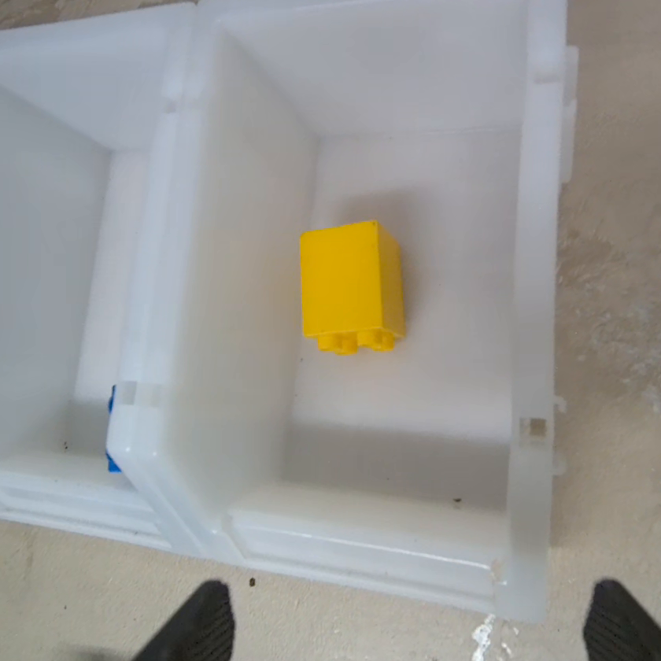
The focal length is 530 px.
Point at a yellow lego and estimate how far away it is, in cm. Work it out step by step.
Pixel: (348, 258)
Endpoints: (346, 225), (356, 352)
Span in pixels = √((356 - 346)² + (352 - 225)²) = 127 px
True span ≈ 4.8 cm
Depth = focal length × true span / span in pixels = 530 × 4.8 / 127 = 20.0 cm
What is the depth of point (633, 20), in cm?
21.8
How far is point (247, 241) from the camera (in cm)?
19.5
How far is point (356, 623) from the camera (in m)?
0.213
